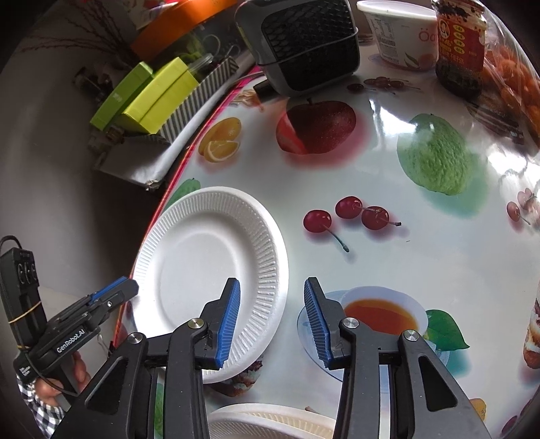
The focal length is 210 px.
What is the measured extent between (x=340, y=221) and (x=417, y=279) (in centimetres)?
6.8

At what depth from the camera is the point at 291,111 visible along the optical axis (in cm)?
20.3

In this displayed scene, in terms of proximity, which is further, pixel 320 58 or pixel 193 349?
pixel 320 58

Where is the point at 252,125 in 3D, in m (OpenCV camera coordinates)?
(-0.019, -0.123, 0.221)

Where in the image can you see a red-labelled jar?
[461, 47]

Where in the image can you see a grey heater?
(304,44)

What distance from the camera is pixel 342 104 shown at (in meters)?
0.178

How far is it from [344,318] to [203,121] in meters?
0.396

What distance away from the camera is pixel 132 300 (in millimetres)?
180

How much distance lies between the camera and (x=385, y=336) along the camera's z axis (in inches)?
2.76

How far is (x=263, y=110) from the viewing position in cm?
22.5

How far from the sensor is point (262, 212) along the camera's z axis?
0.520 ft

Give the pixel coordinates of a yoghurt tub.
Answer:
(402, 34)

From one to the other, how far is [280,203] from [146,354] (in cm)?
14.1

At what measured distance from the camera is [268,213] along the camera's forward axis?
0.158 metres

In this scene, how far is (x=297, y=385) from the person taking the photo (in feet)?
0.369

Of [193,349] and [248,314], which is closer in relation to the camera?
[193,349]

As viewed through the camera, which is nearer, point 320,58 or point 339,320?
point 339,320

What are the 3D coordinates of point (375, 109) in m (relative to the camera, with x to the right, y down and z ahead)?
(0.104, -0.119, 0.160)

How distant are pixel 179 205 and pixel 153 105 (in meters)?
0.245
